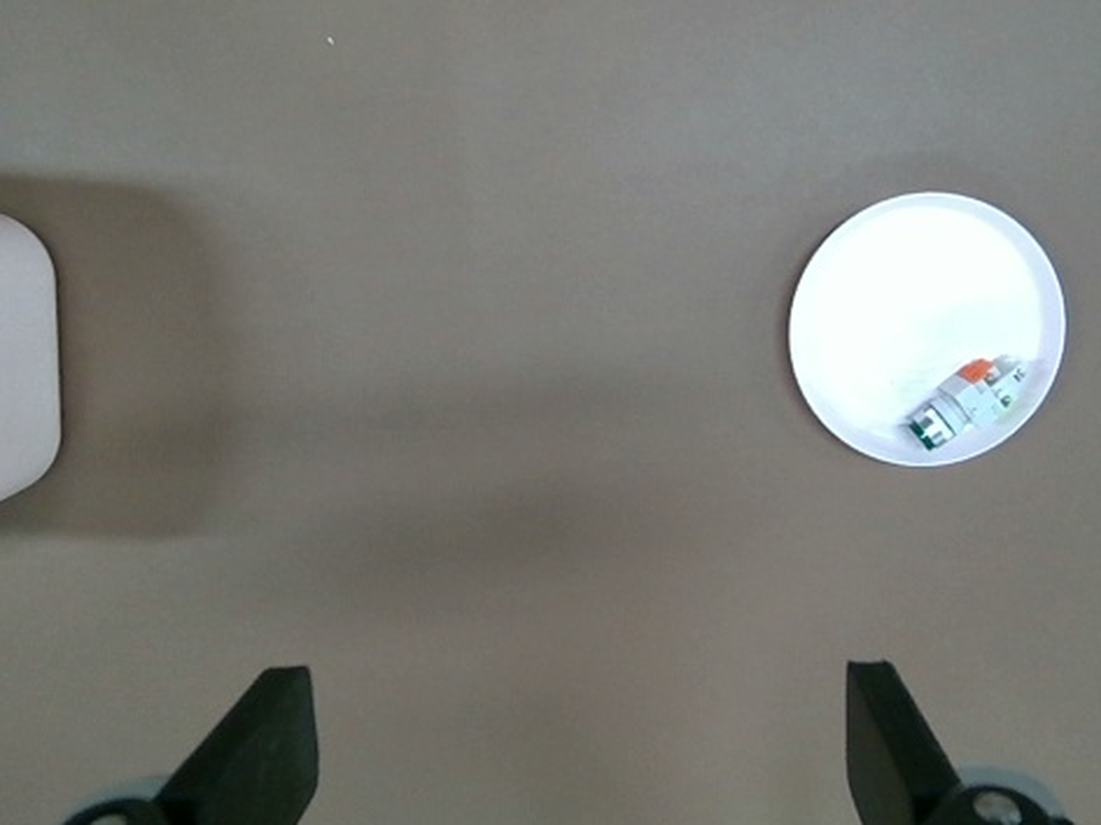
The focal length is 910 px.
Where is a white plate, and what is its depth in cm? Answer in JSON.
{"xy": [927, 285], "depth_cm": 61.3}
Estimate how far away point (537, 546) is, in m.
0.647
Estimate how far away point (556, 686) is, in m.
0.660
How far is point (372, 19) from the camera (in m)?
0.604
